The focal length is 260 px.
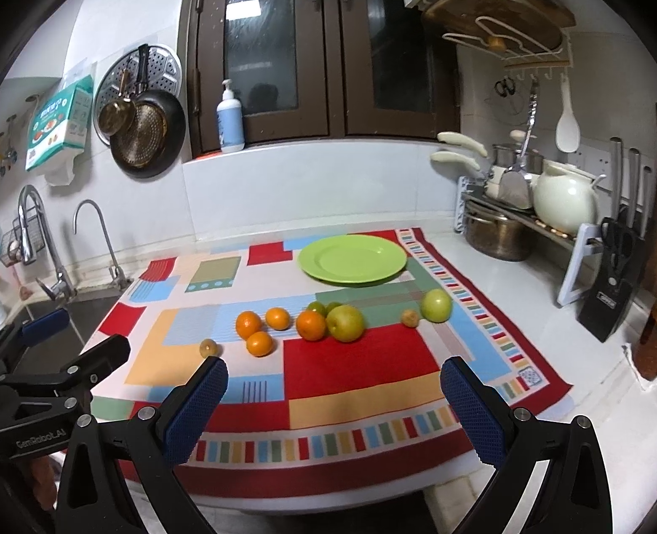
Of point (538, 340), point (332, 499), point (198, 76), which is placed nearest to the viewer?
point (332, 499)

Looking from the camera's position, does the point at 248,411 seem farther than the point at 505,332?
No

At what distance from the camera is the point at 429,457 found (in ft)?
0.59

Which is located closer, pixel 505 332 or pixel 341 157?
pixel 505 332

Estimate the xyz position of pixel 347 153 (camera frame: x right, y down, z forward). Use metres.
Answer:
(0.045, -0.274, 0.580)

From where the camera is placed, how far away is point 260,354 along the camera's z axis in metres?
0.31

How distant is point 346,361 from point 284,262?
0.31 metres

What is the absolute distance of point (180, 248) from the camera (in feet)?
1.98

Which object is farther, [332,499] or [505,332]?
[505,332]

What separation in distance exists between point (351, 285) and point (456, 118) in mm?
614

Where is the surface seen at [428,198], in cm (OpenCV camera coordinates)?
(27.1, -19.0, 65.9)

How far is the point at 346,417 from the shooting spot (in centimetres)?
23.3

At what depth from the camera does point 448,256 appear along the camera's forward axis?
1.809 feet

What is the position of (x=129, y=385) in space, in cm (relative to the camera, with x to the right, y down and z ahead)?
(-28.0, 16.0, 25.3)

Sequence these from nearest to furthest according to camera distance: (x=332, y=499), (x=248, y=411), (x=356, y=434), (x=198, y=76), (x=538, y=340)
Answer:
(x=332, y=499), (x=356, y=434), (x=248, y=411), (x=538, y=340), (x=198, y=76)

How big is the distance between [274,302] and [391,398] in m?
0.25

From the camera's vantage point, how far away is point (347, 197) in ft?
2.07

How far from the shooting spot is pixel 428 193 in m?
0.65

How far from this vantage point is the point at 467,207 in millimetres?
595

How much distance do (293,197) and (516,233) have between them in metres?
0.54

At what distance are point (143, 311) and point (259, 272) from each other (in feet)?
0.86

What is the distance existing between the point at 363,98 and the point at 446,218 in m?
0.40

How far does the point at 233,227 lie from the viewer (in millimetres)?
622
